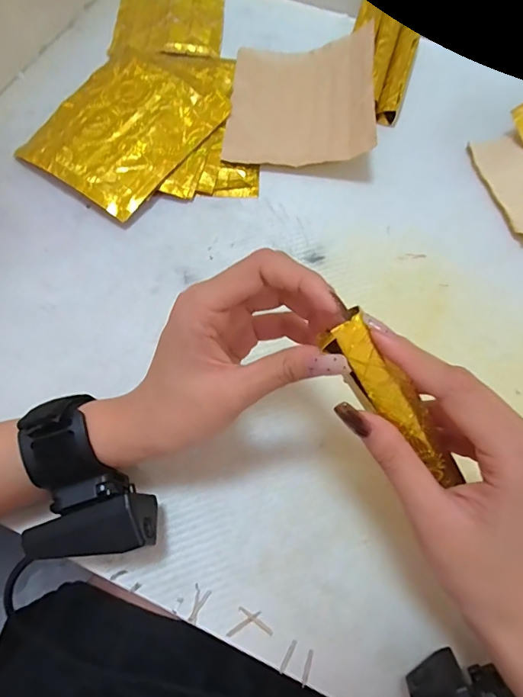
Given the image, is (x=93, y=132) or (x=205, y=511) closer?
(x=205, y=511)

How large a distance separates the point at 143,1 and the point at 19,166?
0.779ft

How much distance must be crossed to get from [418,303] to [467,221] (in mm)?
93

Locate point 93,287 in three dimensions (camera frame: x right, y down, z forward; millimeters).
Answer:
(-132, -48, 355)

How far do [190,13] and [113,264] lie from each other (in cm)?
30.4

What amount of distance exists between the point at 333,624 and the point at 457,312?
23.4cm

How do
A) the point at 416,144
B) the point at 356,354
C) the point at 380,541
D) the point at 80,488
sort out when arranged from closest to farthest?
the point at 356,354, the point at 80,488, the point at 380,541, the point at 416,144

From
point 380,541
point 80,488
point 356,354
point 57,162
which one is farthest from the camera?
point 57,162

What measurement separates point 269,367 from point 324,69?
35.3 centimetres

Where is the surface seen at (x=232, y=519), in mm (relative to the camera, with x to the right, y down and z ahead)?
(-19, 110, 292)

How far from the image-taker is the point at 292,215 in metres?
0.381

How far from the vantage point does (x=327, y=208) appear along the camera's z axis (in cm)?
38.5

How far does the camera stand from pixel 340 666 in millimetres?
259

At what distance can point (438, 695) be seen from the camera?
220mm

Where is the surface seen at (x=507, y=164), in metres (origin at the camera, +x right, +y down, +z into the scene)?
(0.217, -0.162, 0.398)

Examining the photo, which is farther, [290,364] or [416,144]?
[416,144]

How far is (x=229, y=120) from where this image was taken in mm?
410

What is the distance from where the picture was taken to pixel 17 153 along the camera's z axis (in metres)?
0.397

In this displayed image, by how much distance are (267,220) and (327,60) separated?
0.186 m

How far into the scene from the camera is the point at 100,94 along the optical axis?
1.316ft

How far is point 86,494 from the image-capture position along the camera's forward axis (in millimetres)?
253

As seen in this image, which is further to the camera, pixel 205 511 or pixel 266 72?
pixel 266 72

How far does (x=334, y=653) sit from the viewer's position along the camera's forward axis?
262 millimetres
